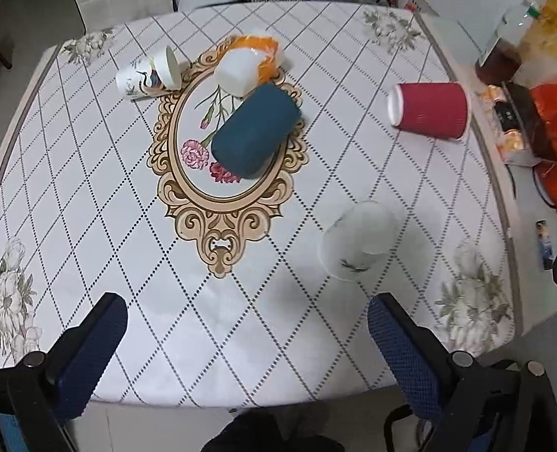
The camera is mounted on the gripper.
is point (54,96) nearer to camera compared to point (77,28)
(yes/no) Answer: yes
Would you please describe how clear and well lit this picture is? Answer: The picture is fairly bright, though it looks a little soft and some pale areas lack detail.
Tell me the distance between the camera and point (112,208). Tell me briefly. Answer: About 14.0 inches from the camera.
What's the camera depth reading for the point at (86,188)? Tell me briefly. Answer: Roughly 14.3 inches from the viewpoint.
How far is the point at (86,188) from point (112,208)? Tell me briefly. Answer: Looks like 2.3 inches.
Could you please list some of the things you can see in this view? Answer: Patterned tablecloth, dark blue object, red object, pale rounded objects, black gripper jaws
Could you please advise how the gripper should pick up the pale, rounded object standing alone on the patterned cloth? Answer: Close the jaws gently and evenly around its sides, then lift it straight up.
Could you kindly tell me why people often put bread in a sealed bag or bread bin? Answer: It helps to keep the bread from drying out and going stale too quickly.
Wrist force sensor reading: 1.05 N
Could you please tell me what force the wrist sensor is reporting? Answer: 1.05 N
